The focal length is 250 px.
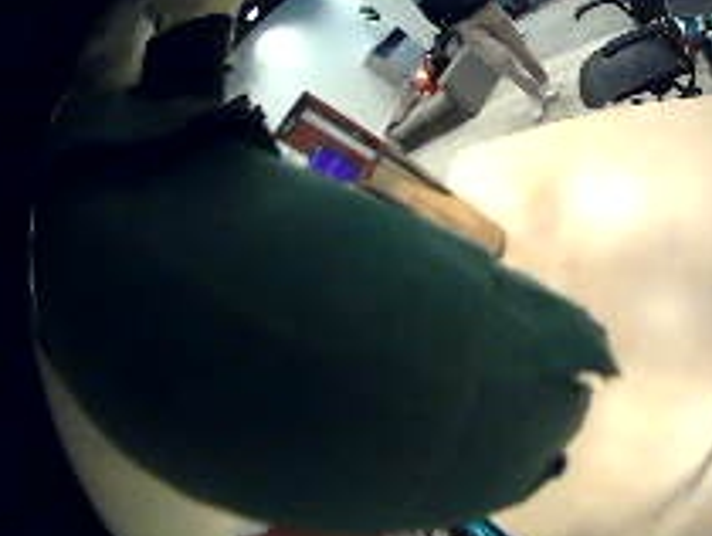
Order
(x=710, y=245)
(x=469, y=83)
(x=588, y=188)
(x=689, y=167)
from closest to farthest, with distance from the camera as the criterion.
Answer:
(x=710, y=245), (x=689, y=167), (x=588, y=188), (x=469, y=83)

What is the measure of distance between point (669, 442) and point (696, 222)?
0.273m

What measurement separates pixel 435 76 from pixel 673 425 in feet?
11.628

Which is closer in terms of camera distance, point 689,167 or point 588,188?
point 689,167

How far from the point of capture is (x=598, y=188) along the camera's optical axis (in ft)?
0.853

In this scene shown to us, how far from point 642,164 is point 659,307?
235 millimetres

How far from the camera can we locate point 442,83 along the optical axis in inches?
85.74

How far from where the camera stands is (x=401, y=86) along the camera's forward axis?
12.067 feet

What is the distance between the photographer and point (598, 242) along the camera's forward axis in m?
0.241

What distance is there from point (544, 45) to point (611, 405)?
125.26 inches

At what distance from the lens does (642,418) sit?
4.80 inches

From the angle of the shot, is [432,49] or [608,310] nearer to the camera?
[608,310]

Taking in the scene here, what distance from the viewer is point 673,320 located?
119 mm

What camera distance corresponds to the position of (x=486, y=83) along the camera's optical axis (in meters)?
2.170

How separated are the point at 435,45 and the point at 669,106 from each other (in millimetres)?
3198

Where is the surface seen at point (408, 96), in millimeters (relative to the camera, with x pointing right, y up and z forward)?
(576, 2656, 3526)

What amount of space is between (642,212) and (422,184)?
33.9 cm

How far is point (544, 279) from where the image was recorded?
0.315 metres

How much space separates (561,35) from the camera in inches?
51.97

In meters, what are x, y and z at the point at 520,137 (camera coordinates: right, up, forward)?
(0.376, 0.340, 0.495)

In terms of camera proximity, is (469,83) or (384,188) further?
(469,83)

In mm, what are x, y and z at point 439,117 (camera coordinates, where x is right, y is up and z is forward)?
(858, 1871, 2758)

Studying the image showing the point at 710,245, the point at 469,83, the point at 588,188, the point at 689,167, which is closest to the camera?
the point at 710,245
